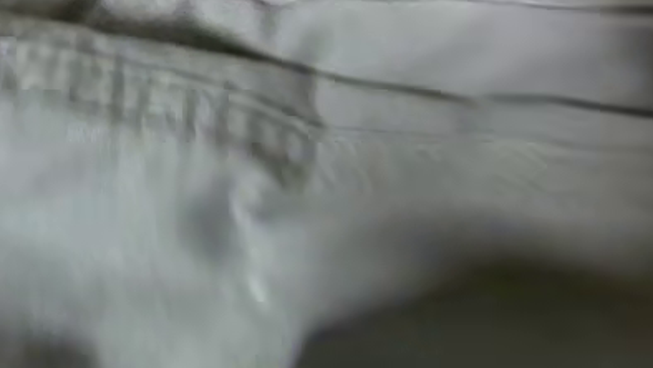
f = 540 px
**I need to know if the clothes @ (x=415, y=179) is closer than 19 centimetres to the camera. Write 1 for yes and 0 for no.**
1

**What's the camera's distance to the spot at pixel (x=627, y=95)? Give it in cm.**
12.9 centimetres.

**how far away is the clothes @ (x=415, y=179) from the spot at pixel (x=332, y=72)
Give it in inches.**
1.4 inches.

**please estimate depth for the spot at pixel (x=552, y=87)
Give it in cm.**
13.2 centimetres.

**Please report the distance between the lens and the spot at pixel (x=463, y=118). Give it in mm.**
133 millimetres.

